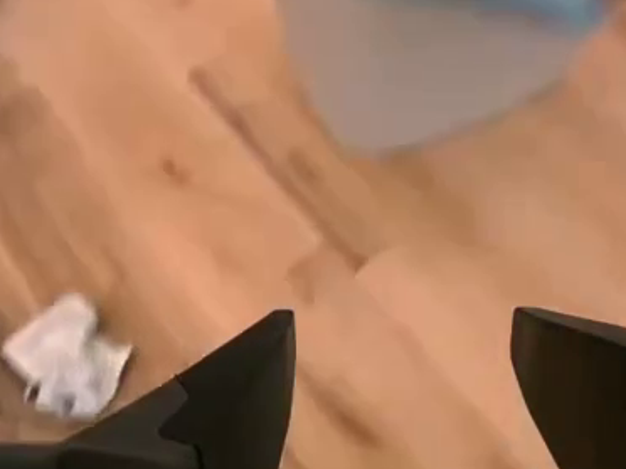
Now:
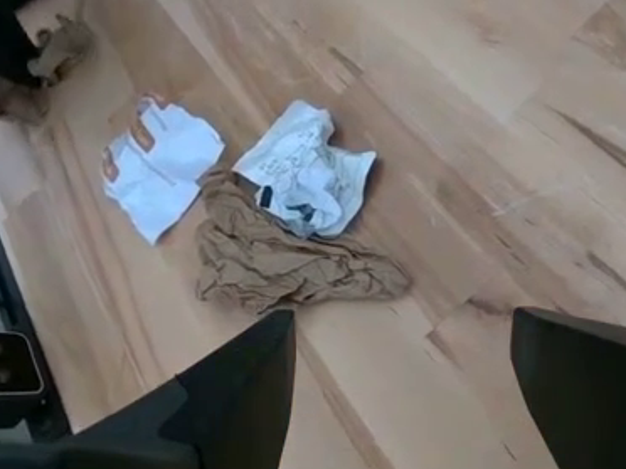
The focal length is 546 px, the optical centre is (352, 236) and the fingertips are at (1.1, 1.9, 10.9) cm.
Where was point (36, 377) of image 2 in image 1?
out of view
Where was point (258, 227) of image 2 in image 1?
[24, 410]
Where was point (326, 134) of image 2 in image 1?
[91, 328]
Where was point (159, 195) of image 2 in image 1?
out of view
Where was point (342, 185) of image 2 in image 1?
[101, 380]
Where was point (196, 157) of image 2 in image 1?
out of view
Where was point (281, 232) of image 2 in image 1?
[45, 416]
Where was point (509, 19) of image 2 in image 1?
[240, 253]
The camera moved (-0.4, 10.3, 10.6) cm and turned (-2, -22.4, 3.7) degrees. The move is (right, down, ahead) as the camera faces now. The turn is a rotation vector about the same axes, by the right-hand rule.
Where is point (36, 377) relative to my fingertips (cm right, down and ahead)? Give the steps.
Same point in image 1: out of view, so can't triangulate
Depth ≈ 29.7 cm
Right of the camera ≈ -17.4 cm
Down from the camera ≈ 7.8 cm
From the fingertips = (right, down, depth) - fingertips = (-17.4, 7.8, 29.7) - (1.1, 1.9, 10.9) = (-18.5, 5.9, 18.8) cm
If I closed now, would that point be between the fingertips? no
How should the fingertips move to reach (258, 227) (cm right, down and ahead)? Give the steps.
Same point in image 1: (24, 410)
Lens distortion: small
Without the rotation = (24, 410) rotated by (2, 22.4, -3.7) degrees = (280, 380)
Disparity in y = 380 - 227 = 153 px
Pixels from centre = 380 - 236 = 144 px
Depth = (focal length × move down - pixels from centre × move ahead) / disparity = (546 × 10.3 - 144 × 10.6) / 153 = (5623.8 - 1526.4) / 153 = 4097.4 / 153 = 26.8 cm
Right of the camera = (x - centre x) × depth / focal length = (258 - 352) × 26.8 / 546 = -4.6 cm
Down from the camera = (y - centre y) × depth / focal length = (227 - 236) × 26.8 / 546 = -0.4 cm
From the fingertips = (right, down, depth) - fingertips = (-4.6, -0.4, 26.8) - (1.1, 1.9, 10.9) = (-5.7, -2.3, 15.9) cm
If I closed now, would that point be between the fingertips? no
